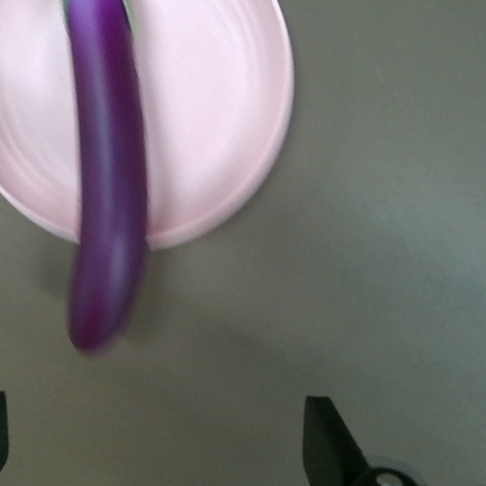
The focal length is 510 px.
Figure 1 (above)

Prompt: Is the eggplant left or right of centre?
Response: Left

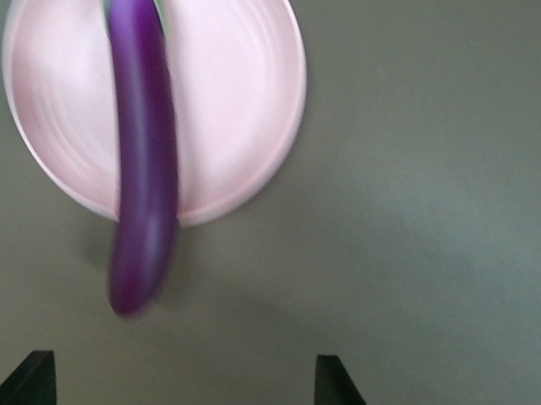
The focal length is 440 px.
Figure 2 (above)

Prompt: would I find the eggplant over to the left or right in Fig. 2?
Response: Left

